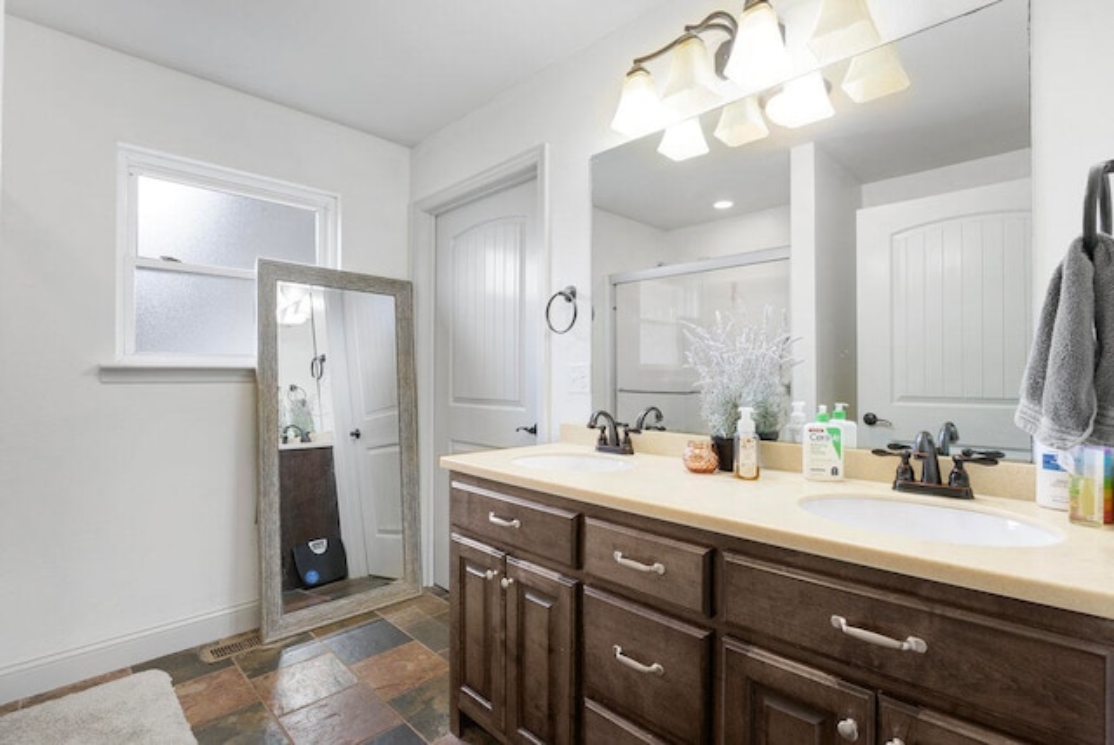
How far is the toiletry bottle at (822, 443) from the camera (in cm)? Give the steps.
Opposite edges: (821, 405), (823, 481)
Real size ≈ 19.8 cm
Size in pixels = √((823 - 821)² + (481 - 405)²) = 76 px
Focal length ≈ 520 px
Distance = focal length · real size / size in pixels = 520 · 19.8 / 76 = 135.5 cm
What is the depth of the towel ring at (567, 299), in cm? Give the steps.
Opposite edges: (564, 287), (564, 334)
Real size ≈ 19.8 cm
Size in pixels = 334 - 287 = 47 px
Distance = focal length · real size / size in pixels = 520 · 19.8 / 47 = 219.1 cm
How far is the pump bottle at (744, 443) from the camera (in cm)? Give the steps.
Opposite edges: (746, 406), (746, 480)
Real size ≈ 20.3 cm
Size in pixels = 480 - 406 = 74 px
Distance = focal length · real size / size in pixels = 520 · 20.3 / 74 = 142.6 cm
